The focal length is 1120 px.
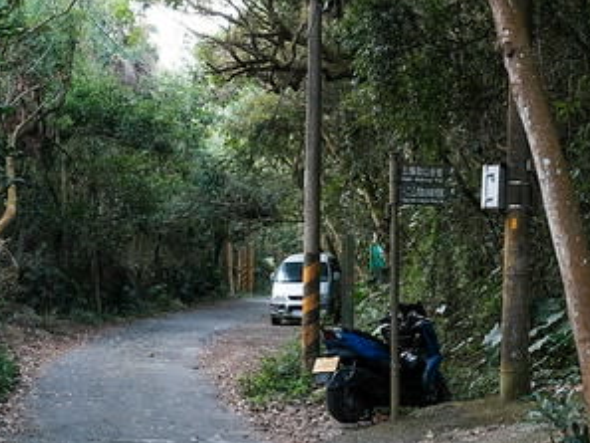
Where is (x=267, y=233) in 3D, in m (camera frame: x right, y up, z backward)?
(-1.33, -0.58, -56.54)

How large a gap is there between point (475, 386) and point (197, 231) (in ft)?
91.1

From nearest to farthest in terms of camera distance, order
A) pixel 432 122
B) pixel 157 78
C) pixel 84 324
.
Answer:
pixel 432 122 < pixel 84 324 < pixel 157 78

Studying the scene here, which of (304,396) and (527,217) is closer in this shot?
(527,217)

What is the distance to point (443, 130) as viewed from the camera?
1643 cm

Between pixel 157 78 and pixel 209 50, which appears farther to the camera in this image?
pixel 157 78

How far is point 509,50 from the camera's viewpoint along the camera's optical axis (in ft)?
32.7

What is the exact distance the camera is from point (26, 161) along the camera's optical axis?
29.8m

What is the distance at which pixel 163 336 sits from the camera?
30.5m

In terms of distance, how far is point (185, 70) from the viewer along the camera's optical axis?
1574 inches

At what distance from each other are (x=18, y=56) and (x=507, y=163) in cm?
1623

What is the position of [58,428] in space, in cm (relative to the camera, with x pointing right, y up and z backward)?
(-286, -252, -1417)

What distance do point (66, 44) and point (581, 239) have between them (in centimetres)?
1963

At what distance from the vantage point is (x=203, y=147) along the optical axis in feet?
136

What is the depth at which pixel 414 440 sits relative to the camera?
39.1 feet

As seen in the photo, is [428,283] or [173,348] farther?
[173,348]

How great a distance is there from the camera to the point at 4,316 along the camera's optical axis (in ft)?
92.7

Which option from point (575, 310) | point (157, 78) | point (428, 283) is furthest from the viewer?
point (157, 78)

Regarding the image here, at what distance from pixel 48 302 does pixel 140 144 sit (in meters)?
5.16

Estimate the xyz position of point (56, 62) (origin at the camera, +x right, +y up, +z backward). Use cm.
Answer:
(-554, 374, -2690)

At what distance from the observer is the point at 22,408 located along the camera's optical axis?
52.4 feet

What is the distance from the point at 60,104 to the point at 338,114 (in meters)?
6.94

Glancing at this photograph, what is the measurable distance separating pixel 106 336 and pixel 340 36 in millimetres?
16009
